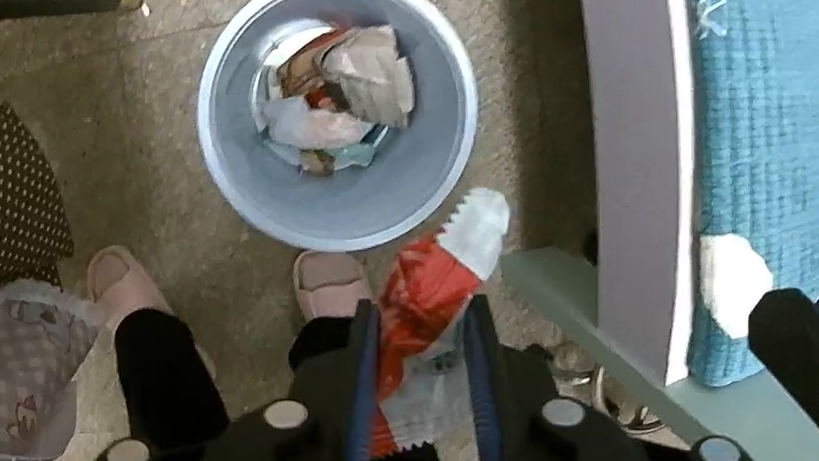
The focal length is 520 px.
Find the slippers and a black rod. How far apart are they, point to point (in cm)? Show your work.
Slippers: at (330, 279), depth ≈ 70.3 cm
Black rod: at (35, 6), depth ≈ 35.8 cm
Difference across the image ≈ 37.3 cm
Depth difference = 70.3 - 35.8 = 34.5 cm
Total distance = √(difference across the image² + depth difference²) = √(37.3² + 34.5²) = 50.8 cm
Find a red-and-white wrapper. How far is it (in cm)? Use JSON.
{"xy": [443, 288], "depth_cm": 10.5}
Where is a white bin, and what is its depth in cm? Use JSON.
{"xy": [233, 161], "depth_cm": 46.4}
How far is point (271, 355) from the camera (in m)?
0.743
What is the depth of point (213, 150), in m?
0.416
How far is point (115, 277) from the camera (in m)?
0.632
